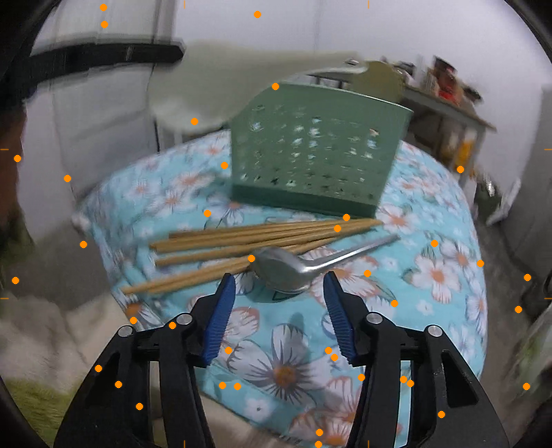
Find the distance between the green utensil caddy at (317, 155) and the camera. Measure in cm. Around 20.1 centimeters
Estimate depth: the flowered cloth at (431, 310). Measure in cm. Around 15.9 centimeters
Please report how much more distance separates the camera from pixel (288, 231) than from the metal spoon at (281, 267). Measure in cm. Around 6.1 centimeters
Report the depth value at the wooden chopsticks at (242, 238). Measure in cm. Around 20.6 centimeters
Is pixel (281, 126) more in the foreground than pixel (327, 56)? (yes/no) No
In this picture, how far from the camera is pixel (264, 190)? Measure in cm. Around 23.6 centimeters
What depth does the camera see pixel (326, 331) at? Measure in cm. Around 15.0 centimeters
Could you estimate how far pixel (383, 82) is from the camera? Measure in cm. Around 17.1 centimeters
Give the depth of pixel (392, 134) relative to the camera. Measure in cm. Around 17.3 centimeters
